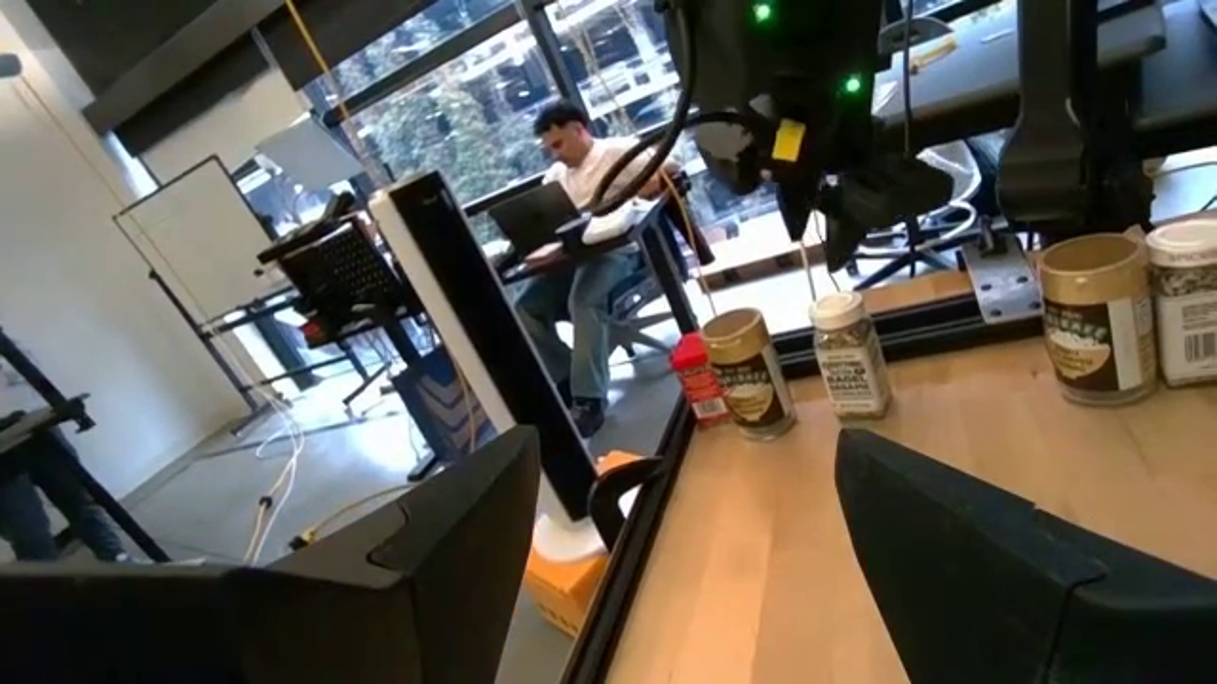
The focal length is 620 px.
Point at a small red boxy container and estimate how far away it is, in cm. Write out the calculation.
Location: (691, 360)
Edge pixels: (681, 339), (714, 423)
Size in the image = √((714 - 681)² + (423 - 339)²) = 90 px
True size ≈ 9.1 cm
Distance from the camera = focal length · true size / size in the image = 620 · 9.1 / 90 = 62.7 cm
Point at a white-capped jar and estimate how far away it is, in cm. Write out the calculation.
Location: (1181, 244)
Edge pixels: (1181, 219), (1181, 384)
Size in the image = 384 - 219 = 165 px
True size ≈ 11.1 cm
Distance from the camera = focal length · true size / size in the image = 620 · 11.1 / 165 = 41.7 cm
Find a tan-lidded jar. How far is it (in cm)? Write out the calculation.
Location: (1092, 266)
Edge pixels: (1093, 236), (1104, 403)
Size in the image = √((1104 - 1093)² + (403 - 236)²) = 167 px
True size ≈ 11.6 cm
Distance from the camera = focal length · true size / size in the image = 620 · 11.6 / 167 = 43.1 cm
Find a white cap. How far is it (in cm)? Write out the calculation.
Location: (839, 312)
Edge pixels: (810, 315), (863, 306)
Size in the image = √((863 - 810)² + (315 - 306)²) = 54 px
True size ≈ 4.1 cm
Distance from the camera = focal length · true size / size in the image = 620 · 4.1 / 54 = 47.1 cm
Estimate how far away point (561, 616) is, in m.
1.51
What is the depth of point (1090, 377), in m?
0.42
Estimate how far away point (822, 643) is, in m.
0.36
